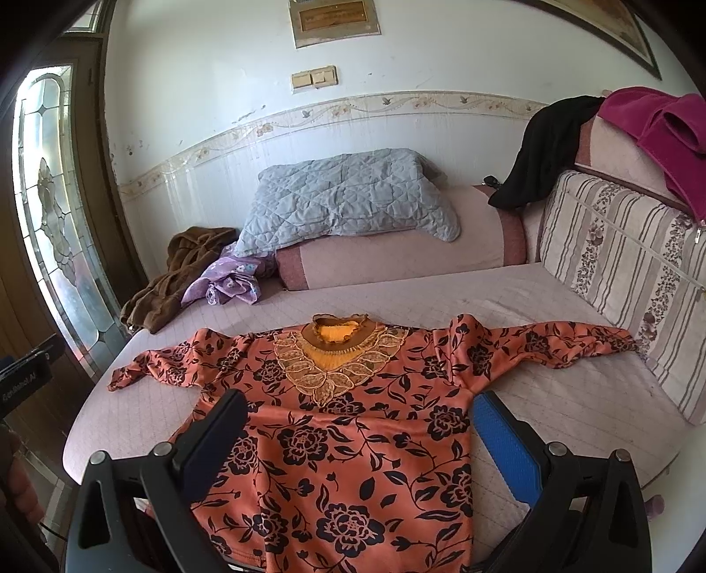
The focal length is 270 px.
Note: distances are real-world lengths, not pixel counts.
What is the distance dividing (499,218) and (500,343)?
474 millimetres

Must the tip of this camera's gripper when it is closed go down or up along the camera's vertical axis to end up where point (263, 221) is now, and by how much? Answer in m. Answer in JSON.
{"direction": "up", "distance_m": 0.294}

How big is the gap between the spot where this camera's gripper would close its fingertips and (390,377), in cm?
34.4

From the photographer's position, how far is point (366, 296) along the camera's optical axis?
2.396 ft

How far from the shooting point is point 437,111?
0.788 meters

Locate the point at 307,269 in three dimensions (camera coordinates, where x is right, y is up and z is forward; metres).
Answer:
(-0.156, 0.123, 0.813)

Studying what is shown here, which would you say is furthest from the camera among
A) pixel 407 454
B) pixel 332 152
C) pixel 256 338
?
pixel 332 152

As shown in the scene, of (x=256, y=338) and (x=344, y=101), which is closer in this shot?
(x=256, y=338)

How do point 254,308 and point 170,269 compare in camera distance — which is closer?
point 254,308

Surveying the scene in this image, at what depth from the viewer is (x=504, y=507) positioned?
229 millimetres

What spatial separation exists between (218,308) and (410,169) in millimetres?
720

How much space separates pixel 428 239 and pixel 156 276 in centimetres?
133.2

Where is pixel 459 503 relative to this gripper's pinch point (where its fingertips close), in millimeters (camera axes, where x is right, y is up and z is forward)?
(118, -192, 113)

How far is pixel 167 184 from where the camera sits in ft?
3.016

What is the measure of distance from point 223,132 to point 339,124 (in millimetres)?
478

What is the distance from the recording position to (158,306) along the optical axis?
0.726 metres

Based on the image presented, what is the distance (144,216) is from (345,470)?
1439 millimetres

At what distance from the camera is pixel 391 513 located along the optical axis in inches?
9.94

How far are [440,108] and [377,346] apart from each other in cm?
91.5

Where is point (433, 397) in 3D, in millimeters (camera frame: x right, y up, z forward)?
(116, -134, 389)

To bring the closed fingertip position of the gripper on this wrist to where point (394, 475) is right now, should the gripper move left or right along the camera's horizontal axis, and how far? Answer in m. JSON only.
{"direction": "right", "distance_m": 0.045}

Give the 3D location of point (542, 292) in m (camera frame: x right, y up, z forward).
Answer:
(0.501, 0.049, 0.611)

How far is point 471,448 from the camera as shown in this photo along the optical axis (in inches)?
12.34

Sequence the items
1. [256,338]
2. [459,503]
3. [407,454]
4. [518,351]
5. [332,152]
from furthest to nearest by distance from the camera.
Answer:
[332,152] > [256,338] > [518,351] > [407,454] > [459,503]

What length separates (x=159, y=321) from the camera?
2.305 ft

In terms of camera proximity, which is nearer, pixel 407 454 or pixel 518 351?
pixel 407 454

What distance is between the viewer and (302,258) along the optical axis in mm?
801
